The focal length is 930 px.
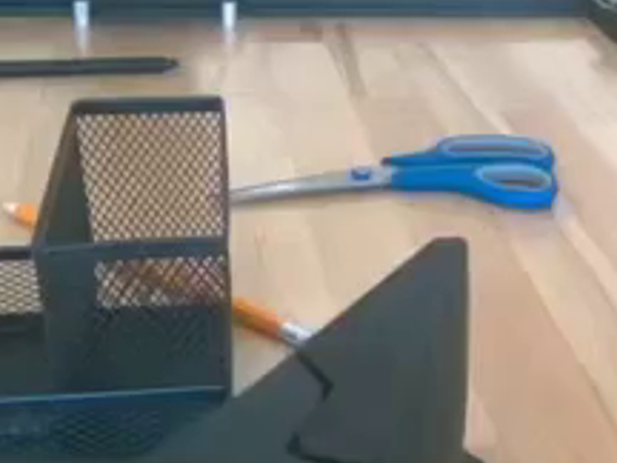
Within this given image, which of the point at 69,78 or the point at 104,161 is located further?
the point at 69,78

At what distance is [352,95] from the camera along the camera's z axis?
63.1 centimetres

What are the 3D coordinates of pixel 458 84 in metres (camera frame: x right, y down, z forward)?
(0.108, -0.105, 0.652)

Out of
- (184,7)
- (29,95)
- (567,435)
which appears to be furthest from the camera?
(184,7)

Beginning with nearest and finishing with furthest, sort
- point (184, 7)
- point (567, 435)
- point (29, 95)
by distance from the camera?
point (567, 435) < point (29, 95) < point (184, 7)

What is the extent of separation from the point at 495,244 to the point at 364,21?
0.350 metres

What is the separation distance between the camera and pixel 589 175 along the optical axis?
533 millimetres

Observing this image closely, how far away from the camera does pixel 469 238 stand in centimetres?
47.1

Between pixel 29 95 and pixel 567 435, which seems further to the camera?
pixel 29 95

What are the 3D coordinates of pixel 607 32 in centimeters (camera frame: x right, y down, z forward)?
(25.7, -17.1, 76.0)

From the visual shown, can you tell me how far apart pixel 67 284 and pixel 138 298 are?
0.033 metres

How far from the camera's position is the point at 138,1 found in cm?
73.3

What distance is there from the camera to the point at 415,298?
87 mm

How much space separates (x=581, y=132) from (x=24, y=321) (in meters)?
0.359

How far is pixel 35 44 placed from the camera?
27.30 inches

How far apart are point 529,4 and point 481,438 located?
533 millimetres

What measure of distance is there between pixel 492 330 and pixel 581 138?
22.3 centimetres

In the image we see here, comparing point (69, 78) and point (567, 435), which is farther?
point (69, 78)

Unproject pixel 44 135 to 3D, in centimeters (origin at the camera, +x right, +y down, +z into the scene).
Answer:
(-14.8, -5.7, 56.5)

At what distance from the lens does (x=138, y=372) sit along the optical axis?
34.0 cm

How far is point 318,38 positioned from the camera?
2.382 feet

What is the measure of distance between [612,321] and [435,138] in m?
0.201

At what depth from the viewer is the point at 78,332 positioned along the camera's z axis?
33.2 cm
